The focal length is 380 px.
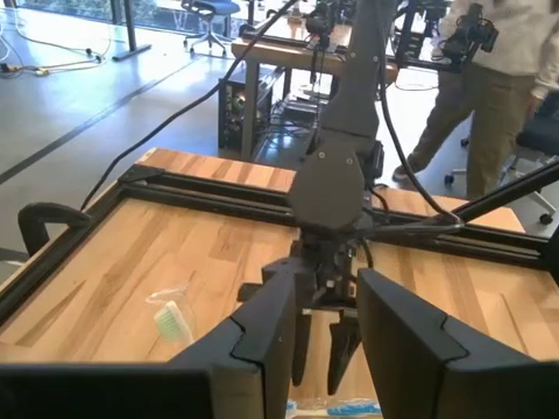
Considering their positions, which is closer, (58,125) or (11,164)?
(11,164)

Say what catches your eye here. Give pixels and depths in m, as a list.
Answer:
- person (502, 70): 1.633 m

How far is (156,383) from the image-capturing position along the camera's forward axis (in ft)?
0.12

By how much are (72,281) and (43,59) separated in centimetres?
403.8

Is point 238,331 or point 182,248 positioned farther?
point 182,248

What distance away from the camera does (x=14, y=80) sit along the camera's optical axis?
3.36 meters

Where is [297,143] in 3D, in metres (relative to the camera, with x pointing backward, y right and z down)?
(-2.484, 0.121, -0.432)

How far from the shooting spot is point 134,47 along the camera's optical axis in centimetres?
416.9

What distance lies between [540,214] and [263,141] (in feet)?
5.87

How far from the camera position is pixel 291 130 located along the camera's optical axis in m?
2.61

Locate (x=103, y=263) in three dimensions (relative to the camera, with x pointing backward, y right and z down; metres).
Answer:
(-0.527, -0.243, 0.075)

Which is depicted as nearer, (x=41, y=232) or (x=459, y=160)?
(x=41, y=232)

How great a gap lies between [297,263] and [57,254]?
367 mm

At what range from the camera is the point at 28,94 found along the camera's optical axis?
3.15 meters

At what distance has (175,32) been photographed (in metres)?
4.59

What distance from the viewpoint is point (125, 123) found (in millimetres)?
2879

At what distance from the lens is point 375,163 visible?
0.38 meters

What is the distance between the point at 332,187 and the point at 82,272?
381 mm
